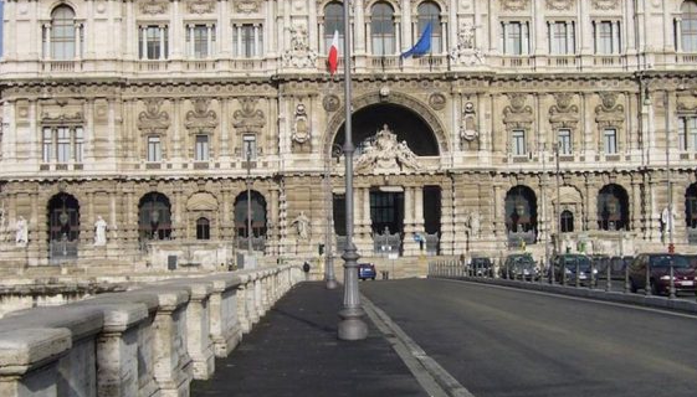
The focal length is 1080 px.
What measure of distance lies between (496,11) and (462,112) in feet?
24.9

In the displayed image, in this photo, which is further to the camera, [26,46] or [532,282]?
[26,46]

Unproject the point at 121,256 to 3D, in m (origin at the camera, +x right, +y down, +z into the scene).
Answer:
(-14.66, 3.72, 70.30)

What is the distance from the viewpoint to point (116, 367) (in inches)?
319

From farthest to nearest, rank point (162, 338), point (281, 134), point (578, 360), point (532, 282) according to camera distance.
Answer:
1. point (281, 134)
2. point (532, 282)
3. point (578, 360)
4. point (162, 338)

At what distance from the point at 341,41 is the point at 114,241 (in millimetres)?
19682

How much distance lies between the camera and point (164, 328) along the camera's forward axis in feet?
34.9

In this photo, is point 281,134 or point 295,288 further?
point 281,134

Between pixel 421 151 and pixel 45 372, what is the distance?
70.2m

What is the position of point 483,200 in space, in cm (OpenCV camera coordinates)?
(894, 12, 7115)

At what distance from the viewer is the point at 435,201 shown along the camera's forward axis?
7499 centimetres

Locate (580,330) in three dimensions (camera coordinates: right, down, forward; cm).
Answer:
(478, 272, 2215)

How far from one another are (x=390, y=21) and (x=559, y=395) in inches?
2427

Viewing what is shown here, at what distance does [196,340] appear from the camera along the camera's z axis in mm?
13972

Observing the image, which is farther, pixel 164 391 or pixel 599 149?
pixel 599 149

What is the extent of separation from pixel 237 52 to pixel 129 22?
7.41 meters

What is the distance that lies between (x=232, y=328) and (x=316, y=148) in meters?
53.1

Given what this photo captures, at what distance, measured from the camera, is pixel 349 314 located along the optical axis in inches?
818

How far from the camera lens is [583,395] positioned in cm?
1298

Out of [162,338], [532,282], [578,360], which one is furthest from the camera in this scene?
[532,282]

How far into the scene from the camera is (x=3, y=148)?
238 feet

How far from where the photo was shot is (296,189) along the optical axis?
7089 cm

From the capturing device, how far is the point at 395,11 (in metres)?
72.4
